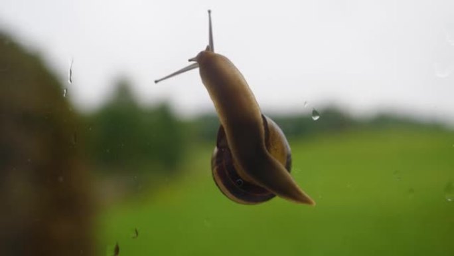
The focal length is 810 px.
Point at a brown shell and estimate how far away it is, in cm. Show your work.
Position in the image: (232, 175)
Endpoints: (220, 190), (283, 133)
Size in the image = √((283 − 220)² + (190 − 133)²) = 85 px
Actual size ≈ 2.0 cm
Distance = focal length × actual size ÷ size in the image = 810 × 2.0 ÷ 85 = 19.1 cm
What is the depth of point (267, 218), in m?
0.231
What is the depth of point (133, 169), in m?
0.220
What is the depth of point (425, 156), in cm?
21.1
